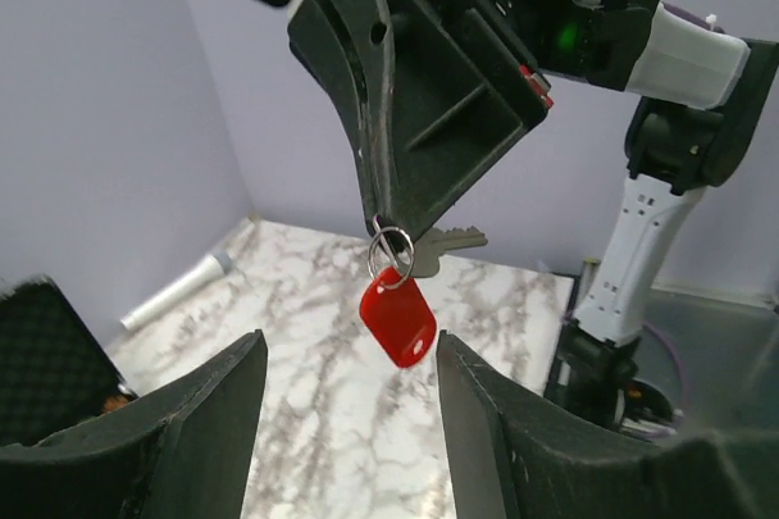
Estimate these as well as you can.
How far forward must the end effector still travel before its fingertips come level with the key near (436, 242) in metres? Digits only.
0.035

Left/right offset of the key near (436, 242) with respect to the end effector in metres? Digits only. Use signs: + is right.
+0.027

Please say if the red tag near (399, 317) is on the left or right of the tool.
right

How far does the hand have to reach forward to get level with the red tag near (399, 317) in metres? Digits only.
0.009

